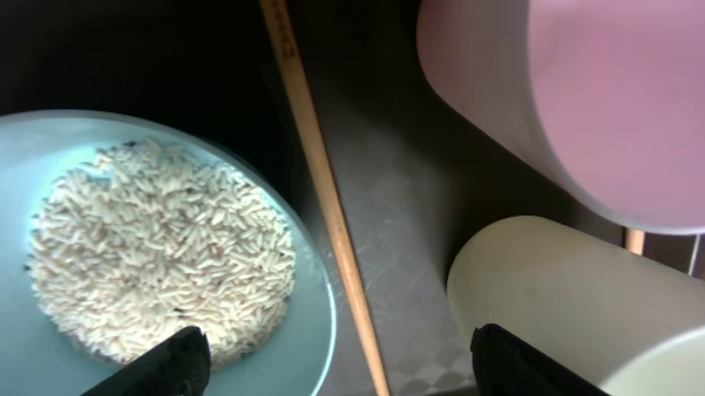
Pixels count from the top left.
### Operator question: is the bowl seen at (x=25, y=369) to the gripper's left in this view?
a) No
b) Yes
b

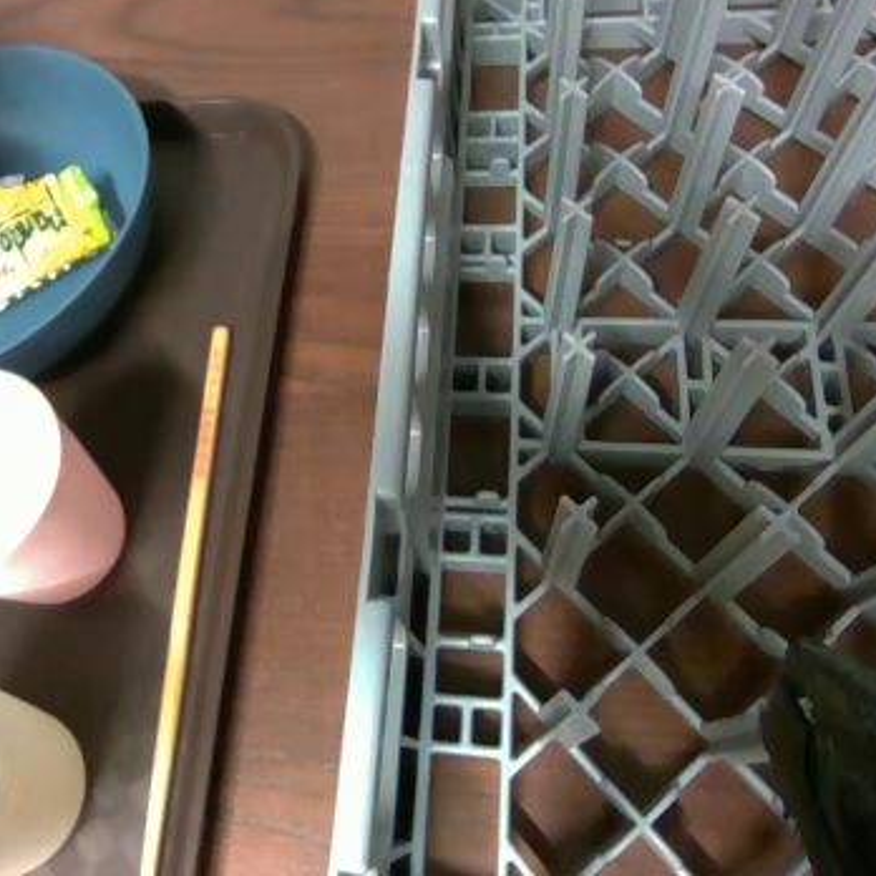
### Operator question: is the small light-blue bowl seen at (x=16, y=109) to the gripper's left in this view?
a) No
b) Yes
b

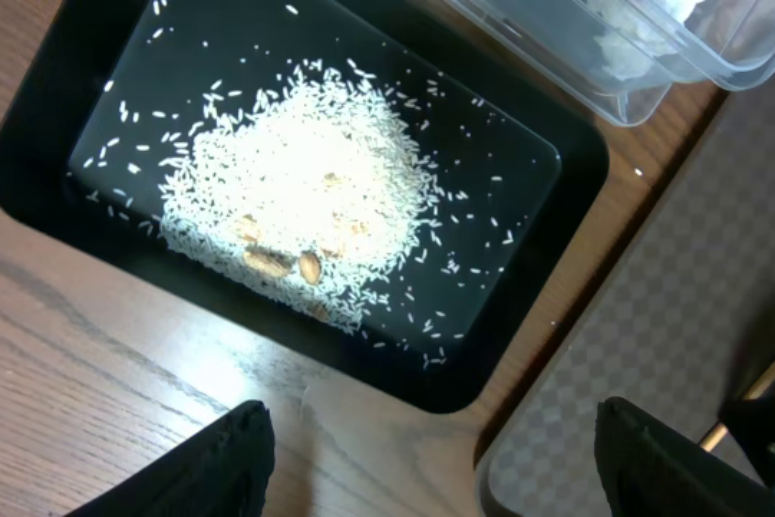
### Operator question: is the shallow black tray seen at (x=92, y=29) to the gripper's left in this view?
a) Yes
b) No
a

